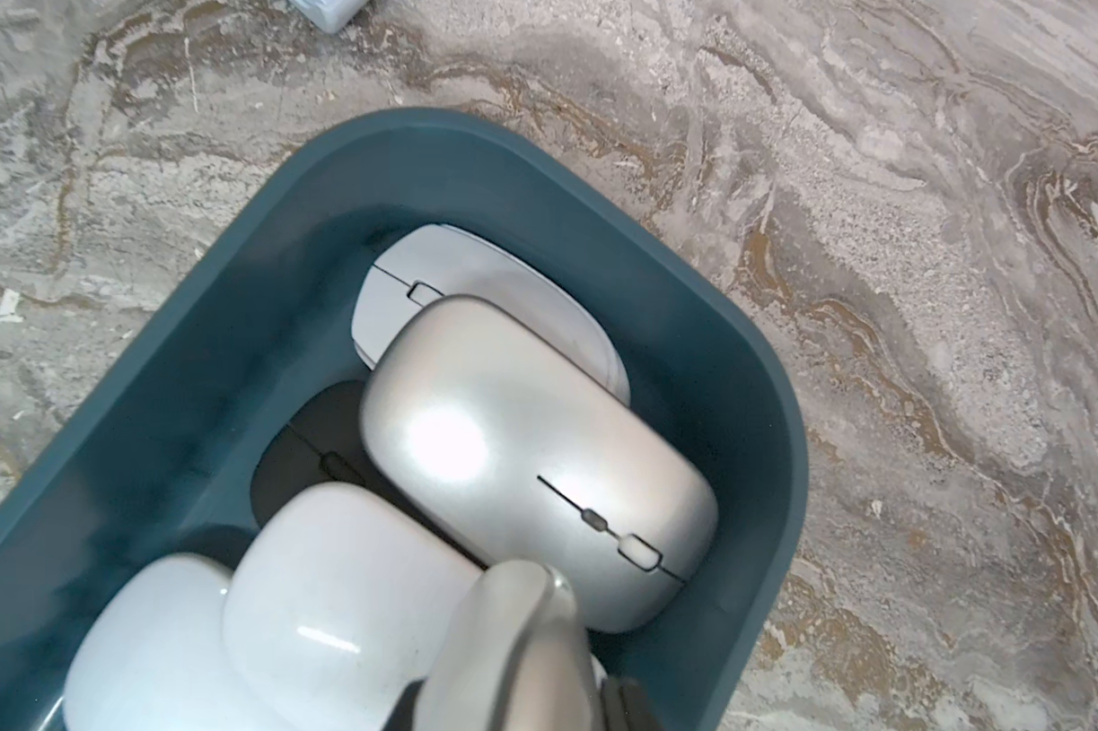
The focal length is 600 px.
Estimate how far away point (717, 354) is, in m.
0.184
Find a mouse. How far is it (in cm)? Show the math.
Location: (517, 453)
Opposite edges: (388, 348), (679, 590)
Apparent span = sqrt((679 - 388)**2 + (590 - 348)**2) = 378 px
True span ~ 11.0 cm
Depth = focal length * true span / apparent span = 600 * 11.0 / 378 = 17.5 cm
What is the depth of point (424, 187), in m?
0.187
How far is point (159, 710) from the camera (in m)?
0.162
